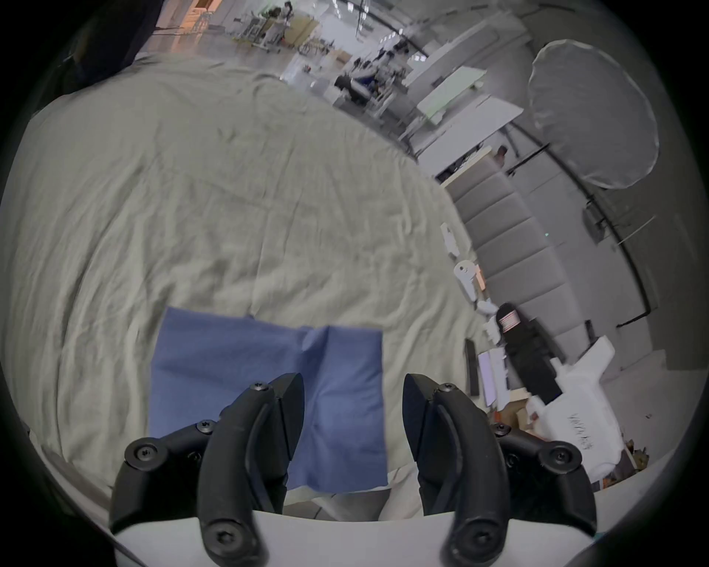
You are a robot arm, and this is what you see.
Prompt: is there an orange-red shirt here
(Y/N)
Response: N

Prompt: is pixel x=460, y=148 closer than 430 cm to the camera
(Y/N)
Response: Y

Prompt: Estimate the distance between the camera and pixel x=353, y=400. (in cm) A rough figure will do. Leave out the unit.
Response: 24

Prompt: Point to a wrinkled pale green bed sheet, then give the depth in cm.
Response: x=216, y=198, 23 cm

